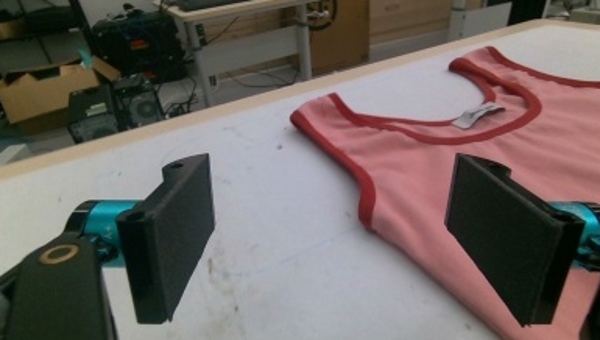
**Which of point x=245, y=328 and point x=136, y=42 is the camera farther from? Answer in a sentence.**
Point x=136, y=42 sits farther back.

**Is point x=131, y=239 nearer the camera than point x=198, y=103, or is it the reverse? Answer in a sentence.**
The closer one is point x=131, y=239.

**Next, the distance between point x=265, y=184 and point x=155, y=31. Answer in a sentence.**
The distance is about 2.413 meters.

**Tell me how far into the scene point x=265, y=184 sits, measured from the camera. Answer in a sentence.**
I'd say 0.246 meters.

